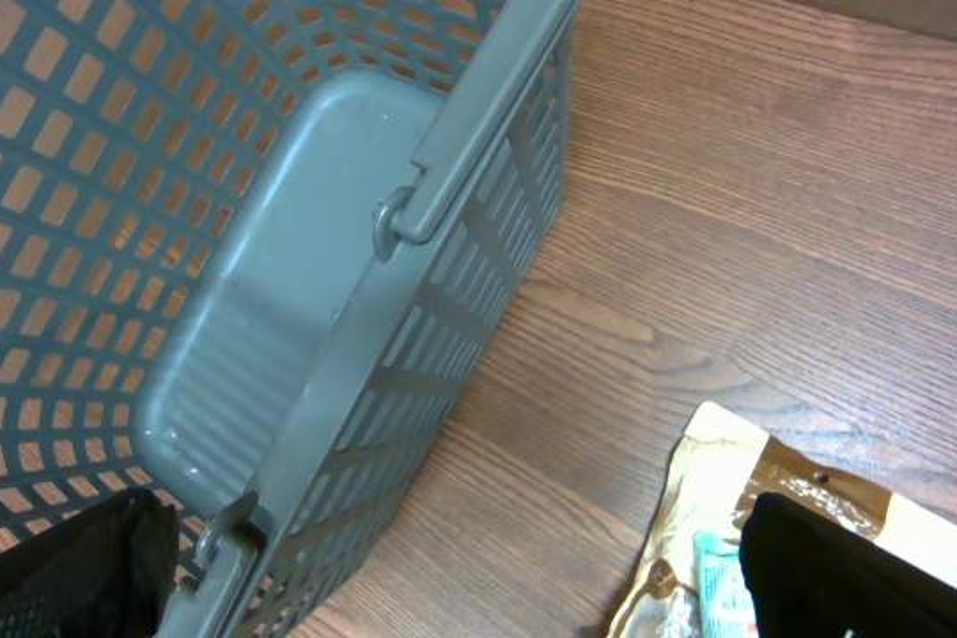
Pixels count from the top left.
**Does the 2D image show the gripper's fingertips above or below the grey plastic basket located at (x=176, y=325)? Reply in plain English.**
In the 2D image, the gripper's fingertips are below the grey plastic basket located at (x=176, y=325).

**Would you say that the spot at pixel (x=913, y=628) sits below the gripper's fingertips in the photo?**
Yes.

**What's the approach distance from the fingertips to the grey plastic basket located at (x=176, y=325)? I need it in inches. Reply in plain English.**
Still 13.4 in.

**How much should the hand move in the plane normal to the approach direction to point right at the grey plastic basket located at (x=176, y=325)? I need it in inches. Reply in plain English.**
Shift 8.4 in left and 5.3 in down.

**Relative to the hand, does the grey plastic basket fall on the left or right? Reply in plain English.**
left

